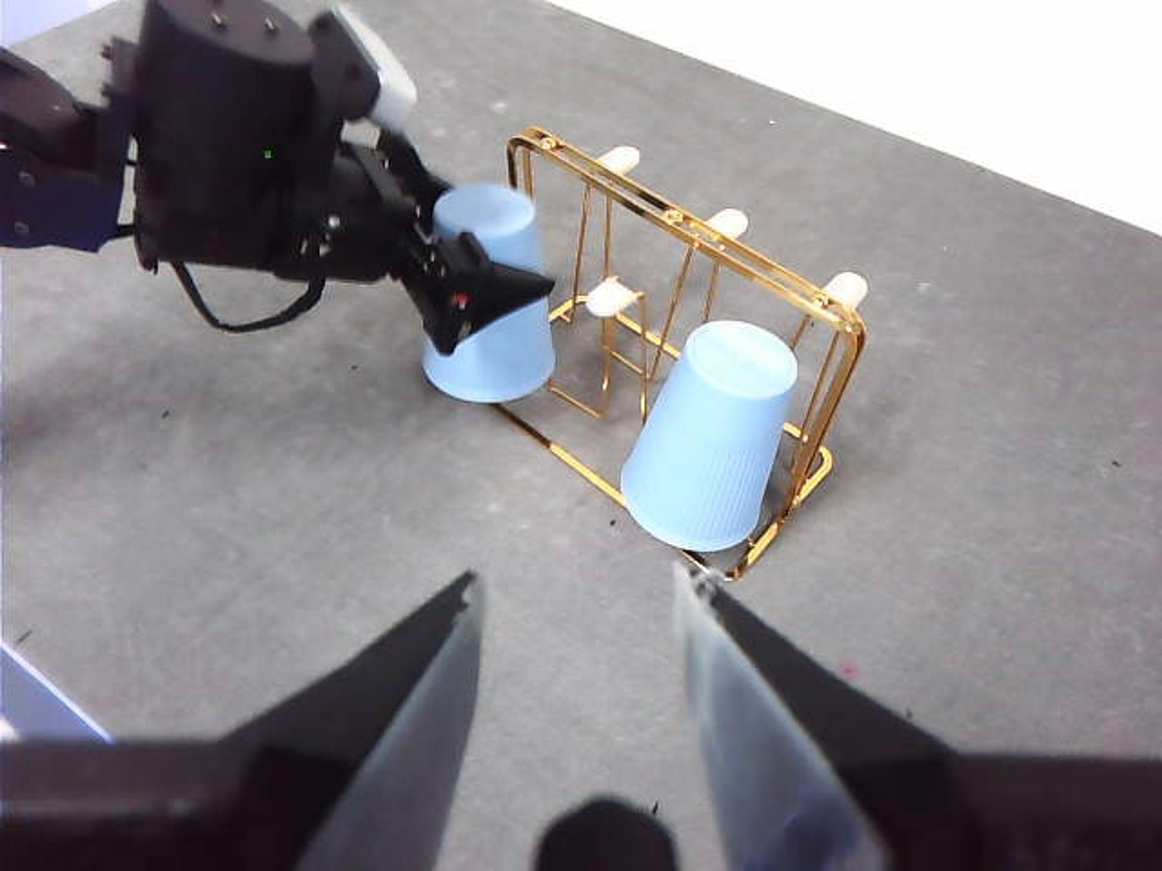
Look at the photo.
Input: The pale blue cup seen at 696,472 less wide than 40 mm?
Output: No
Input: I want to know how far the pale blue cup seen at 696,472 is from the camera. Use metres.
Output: 0.414 m
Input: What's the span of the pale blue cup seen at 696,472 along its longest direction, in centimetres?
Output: 12.4 cm
